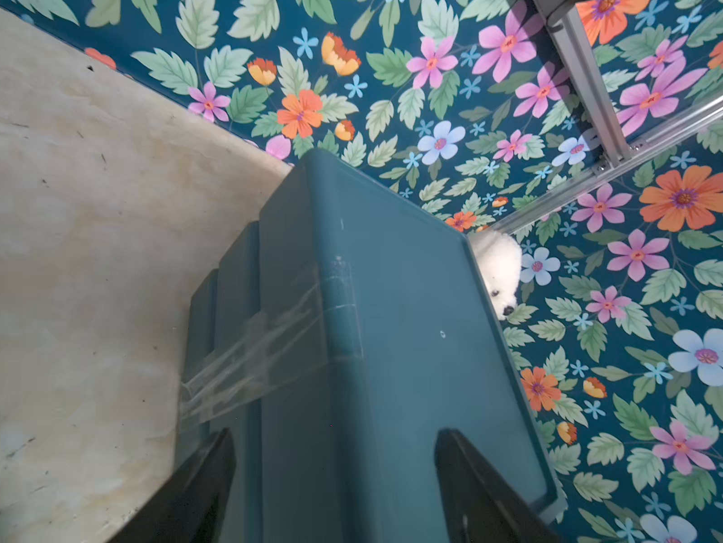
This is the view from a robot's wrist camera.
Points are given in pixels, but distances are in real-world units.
<question>The spot at pixel x=394, y=163 is how far from the spot at pixel x=556, y=215?</question>
<answer>I get 451 mm.</answer>
<question>Find the distance between the spot at pixel x=603, y=402 and the camera.</question>
<answer>638 mm, roughly.</answer>
<question>Quick sanity check: the spot at pixel x=53, y=490 more than 100 mm out from the camera? Answer yes or no.</question>
<answer>Yes</answer>
